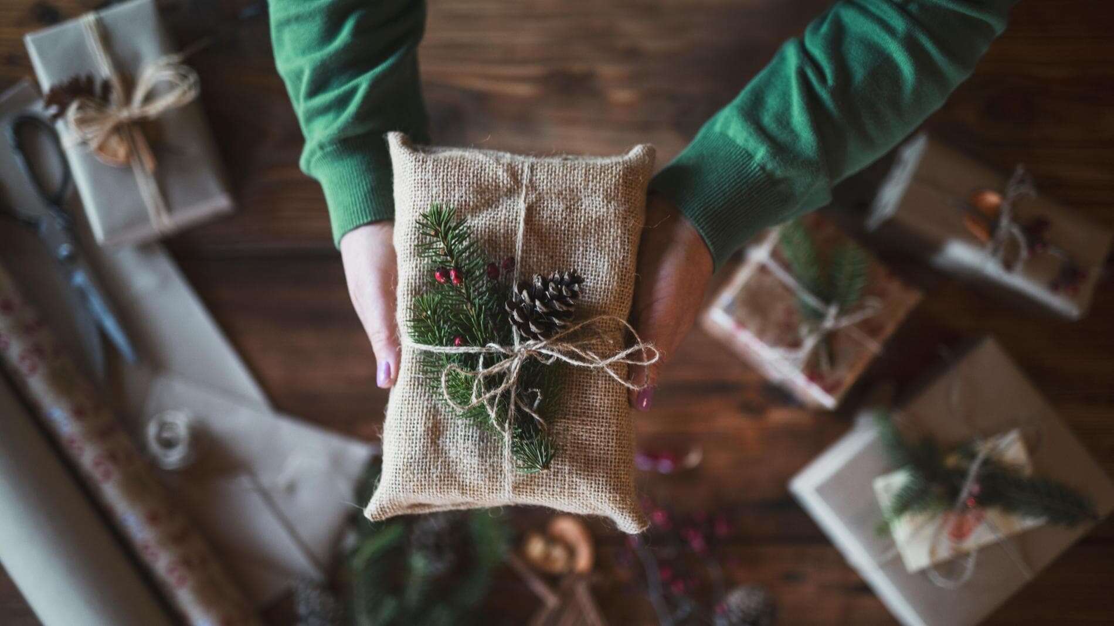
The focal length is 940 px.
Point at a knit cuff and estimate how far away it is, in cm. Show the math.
Pixel: (721, 193)
Opposite edges: (679, 155), (761, 228)
Apparent span = √((761 − 679)² + (228 − 155)²) = 110 px
Real span ≈ 7.6 cm
Distance from the camera = focal length × real span / apparent span = 940 × 7.6 / 110 = 64.9 cm
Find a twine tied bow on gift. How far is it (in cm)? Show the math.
Pixel: (535, 351)
Opposite edges: (455, 409), (615, 315)
Apparent span = √((615 − 455)² + (409 − 315)²) = 186 px
Real span ≈ 11.3 cm
Distance from the camera = focal length × real span / apparent span = 940 × 11.3 / 186 = 57.1 cm
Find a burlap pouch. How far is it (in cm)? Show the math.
Pixel: (552, 240)
Opposite edges: (505, 503), (535, 159)
Apparent span = √((535 − 505)² + (503 − 159)²) = 345 px
Real span ≈ 22.1 cm
Distance from the camera = focal length × real span / apparent span = 940 × 22.1 / 345 = 60.2 cm
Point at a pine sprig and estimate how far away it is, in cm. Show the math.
Pixel: (475, 326)
Opposite edges: (421, 215), (537, 471)
Apparent span = √((537 − 421)² + (471 − 215)²) = 281 px
Real span ≈ 17.4 cm
Distance from the camera = focal length × real span / apparent span = 940 × 17.4 / 281 = 58.2 cm
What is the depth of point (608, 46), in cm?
94.5
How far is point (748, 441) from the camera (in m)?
0.95
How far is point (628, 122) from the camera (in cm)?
94.5
